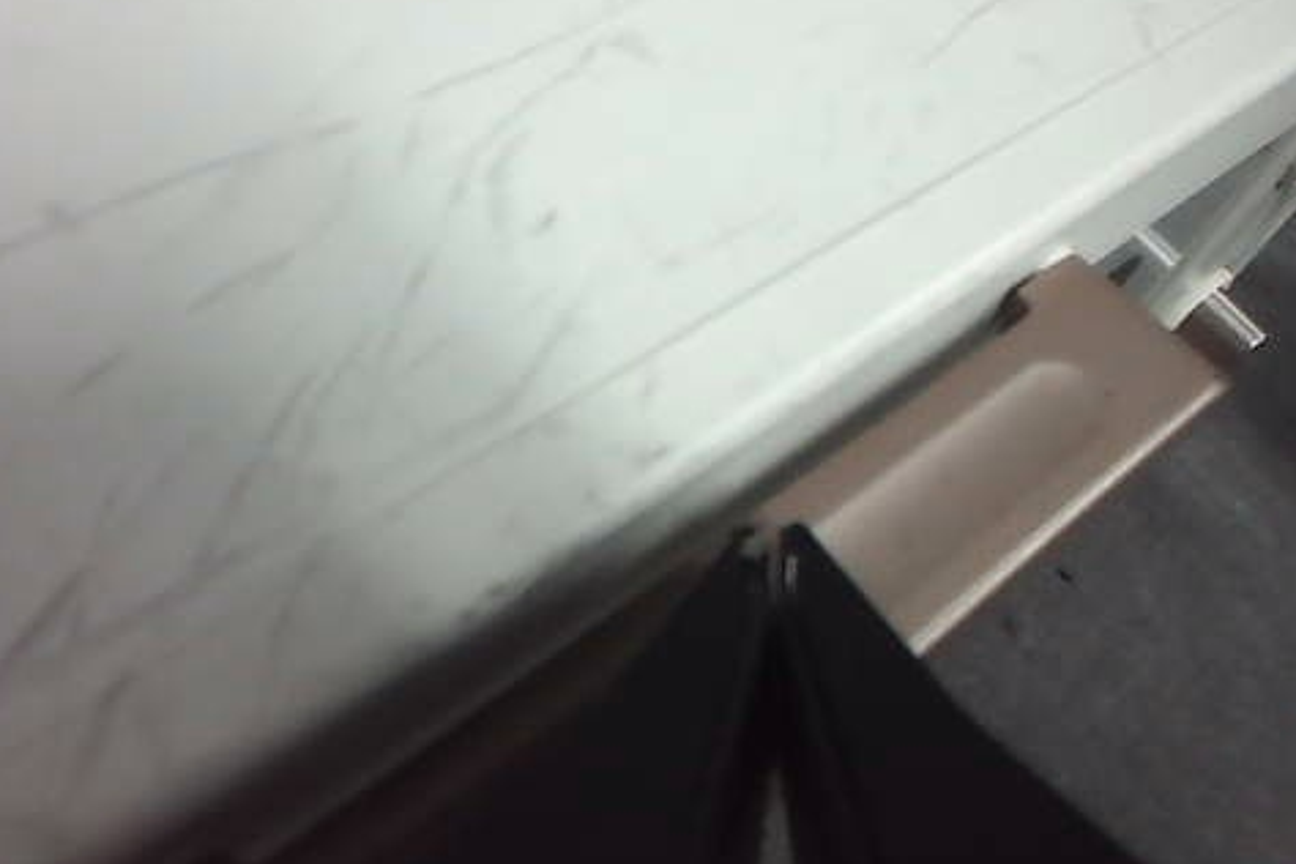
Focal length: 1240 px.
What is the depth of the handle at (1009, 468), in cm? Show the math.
Real size ≈ 2.2 cm
Edge pixels: (936, 384), (1062, 528)
Size in the image = √((1062 − 936)² + (528 − 384)²) = 191 px
Depth = focal length × real size ÷ size in the image = 1240 × 2.2 ÷ 191 = 14.3 cm
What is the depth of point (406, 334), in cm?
12.3
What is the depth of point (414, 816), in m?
0.115
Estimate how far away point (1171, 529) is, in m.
0.373
